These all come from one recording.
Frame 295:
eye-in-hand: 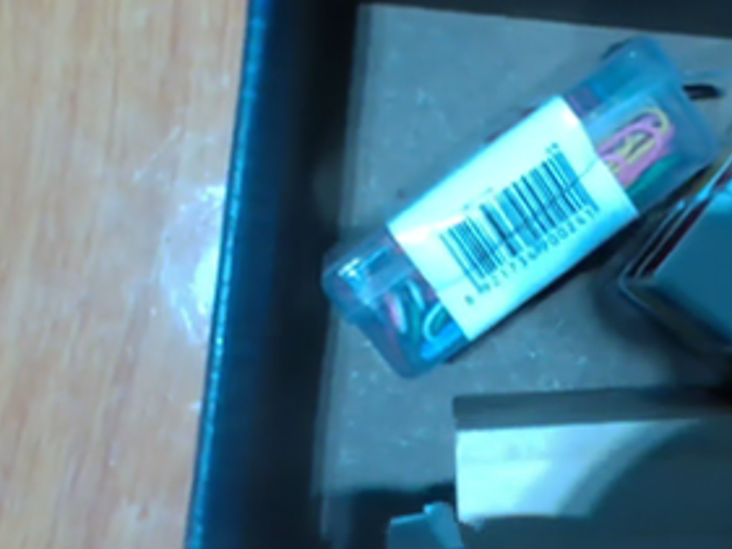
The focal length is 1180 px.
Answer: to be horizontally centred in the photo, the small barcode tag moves left.
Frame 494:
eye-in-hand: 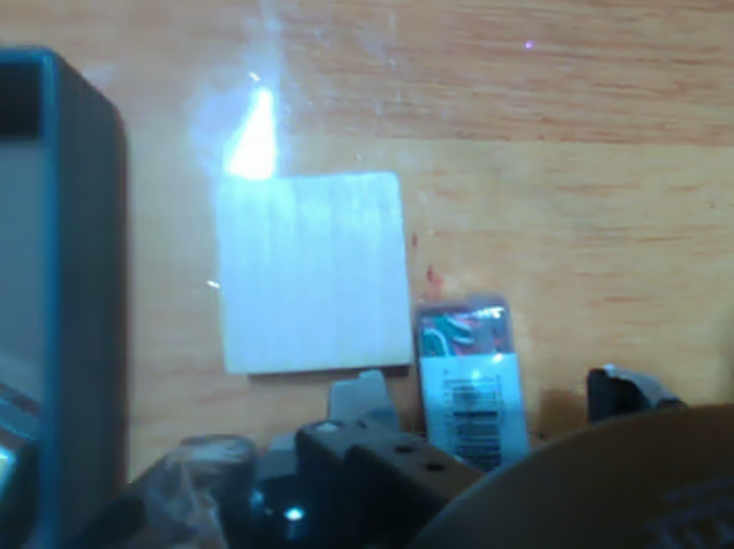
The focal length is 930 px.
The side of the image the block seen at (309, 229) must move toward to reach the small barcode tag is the right.
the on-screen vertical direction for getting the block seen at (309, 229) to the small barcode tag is down
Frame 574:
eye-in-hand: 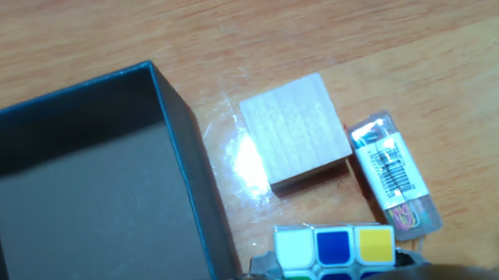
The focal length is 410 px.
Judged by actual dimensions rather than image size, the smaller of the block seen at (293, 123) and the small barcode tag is the small barcode tag.
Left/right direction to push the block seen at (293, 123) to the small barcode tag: right.
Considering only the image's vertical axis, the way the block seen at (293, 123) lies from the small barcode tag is up.
